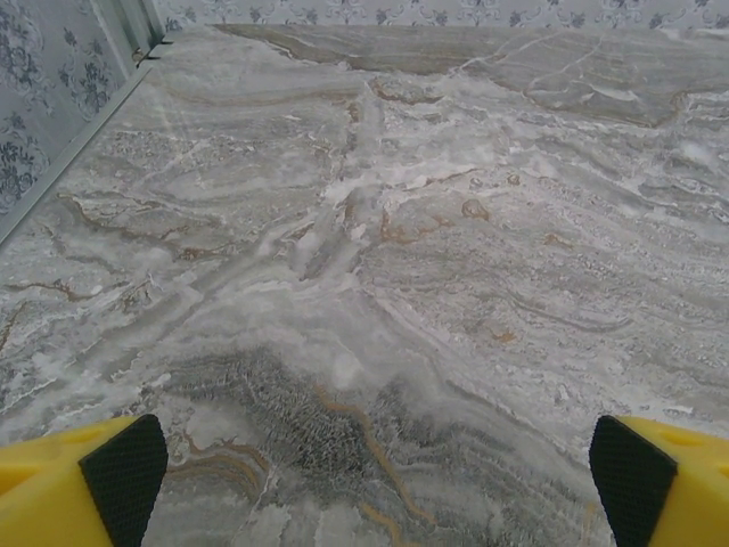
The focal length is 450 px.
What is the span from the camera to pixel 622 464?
8.1cm

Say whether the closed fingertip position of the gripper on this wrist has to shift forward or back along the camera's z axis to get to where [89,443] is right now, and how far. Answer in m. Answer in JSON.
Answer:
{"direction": "back", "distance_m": 0.017}

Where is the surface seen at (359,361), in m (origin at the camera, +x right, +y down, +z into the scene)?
(-0.004, 0.035, 0.180)

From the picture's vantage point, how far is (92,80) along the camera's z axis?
358 millimetres

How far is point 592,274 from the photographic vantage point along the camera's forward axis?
0.204 m

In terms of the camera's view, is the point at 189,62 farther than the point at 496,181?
Yes

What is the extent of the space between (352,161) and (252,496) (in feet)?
0.599

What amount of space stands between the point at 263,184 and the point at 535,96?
19.1cm

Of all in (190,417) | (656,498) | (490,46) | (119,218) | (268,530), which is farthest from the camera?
(490,46)

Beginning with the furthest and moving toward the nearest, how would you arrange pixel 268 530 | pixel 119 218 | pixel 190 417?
pixel 119 218
pixel 190 417
pixel 268 530

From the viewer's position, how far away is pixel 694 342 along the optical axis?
18.0 cm

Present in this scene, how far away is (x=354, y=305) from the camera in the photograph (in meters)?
0.197

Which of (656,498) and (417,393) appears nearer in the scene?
(656,498)

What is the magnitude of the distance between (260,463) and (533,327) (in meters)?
0.120

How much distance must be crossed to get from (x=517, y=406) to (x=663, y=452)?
0.097 meters

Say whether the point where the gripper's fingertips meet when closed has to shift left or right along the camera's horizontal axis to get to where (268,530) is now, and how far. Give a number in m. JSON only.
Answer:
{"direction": "left", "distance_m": 0.034}

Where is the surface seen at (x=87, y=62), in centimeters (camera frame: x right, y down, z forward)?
(-22.5, -16.9, 35.2)

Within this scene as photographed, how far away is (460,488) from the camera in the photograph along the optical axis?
14.9 centimetres

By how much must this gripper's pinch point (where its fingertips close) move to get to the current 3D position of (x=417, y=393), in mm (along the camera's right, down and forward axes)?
(17, 11, 77)

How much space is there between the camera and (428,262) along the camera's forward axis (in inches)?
8.32

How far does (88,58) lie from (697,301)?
1.448 feet

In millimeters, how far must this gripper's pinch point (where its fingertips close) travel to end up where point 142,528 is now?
48

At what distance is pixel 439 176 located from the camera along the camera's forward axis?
0.251 m

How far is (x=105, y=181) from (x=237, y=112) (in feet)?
0.311

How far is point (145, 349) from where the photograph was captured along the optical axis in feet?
0.613

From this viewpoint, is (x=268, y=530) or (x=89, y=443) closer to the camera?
(x=89, y=443)

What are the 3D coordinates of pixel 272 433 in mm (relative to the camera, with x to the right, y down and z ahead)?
(-36, 58, 163)
